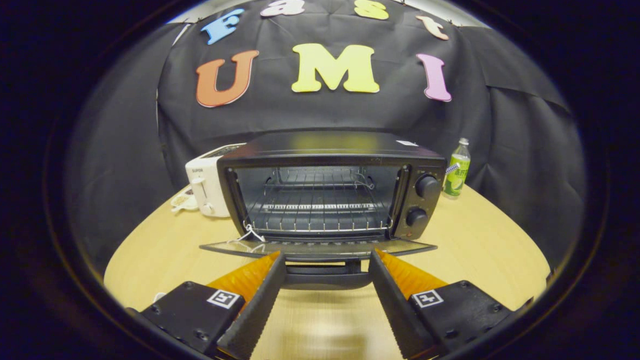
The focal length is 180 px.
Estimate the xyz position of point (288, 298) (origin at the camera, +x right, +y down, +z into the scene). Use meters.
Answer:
(-0.042, 0.170, 0.166)

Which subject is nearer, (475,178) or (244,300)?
(244,300)

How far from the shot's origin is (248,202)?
0.270 m

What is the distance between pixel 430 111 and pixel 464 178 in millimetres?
395

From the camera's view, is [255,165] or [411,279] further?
[255,165]

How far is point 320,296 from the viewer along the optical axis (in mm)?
171

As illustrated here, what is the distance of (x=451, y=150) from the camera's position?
0.641m

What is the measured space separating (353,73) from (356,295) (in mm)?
742

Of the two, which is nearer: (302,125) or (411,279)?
(411,279)

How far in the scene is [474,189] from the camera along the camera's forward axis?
715mm

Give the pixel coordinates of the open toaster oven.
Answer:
[329,189]

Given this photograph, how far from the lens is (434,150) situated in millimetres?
644

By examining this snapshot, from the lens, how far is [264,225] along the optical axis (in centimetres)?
29.5

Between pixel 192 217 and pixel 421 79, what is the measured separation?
0.976 m

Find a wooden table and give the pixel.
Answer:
[480,249]

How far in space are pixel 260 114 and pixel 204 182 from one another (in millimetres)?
382

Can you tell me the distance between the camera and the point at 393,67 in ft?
1.713

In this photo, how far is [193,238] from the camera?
0.267 meters

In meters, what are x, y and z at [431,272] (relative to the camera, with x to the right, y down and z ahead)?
(0.166, 0.158, 0.185)
